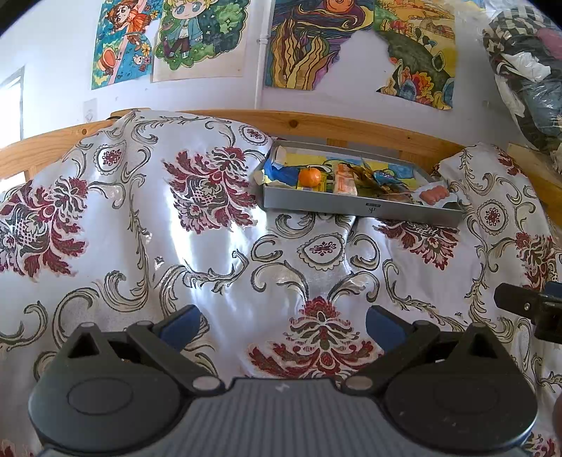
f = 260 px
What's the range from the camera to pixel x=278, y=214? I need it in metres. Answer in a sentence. The distance between the lens and pixel x=278, y=214 is 0.409 metres.
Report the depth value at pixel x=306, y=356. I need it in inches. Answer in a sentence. In camera coordinates, pixel x=306, y=356 has a depth of 9.4 inches.
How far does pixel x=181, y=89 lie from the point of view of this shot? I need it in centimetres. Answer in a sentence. The camera sees pixel x=181, y=89 at a depth of 56.7 centimetres.
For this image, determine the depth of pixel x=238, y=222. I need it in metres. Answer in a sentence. The distance from the camera to pixel x=238, y=222 is 0.366 metres.
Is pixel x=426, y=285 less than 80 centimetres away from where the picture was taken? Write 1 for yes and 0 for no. 1
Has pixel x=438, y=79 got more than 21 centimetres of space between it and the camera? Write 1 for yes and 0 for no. 1
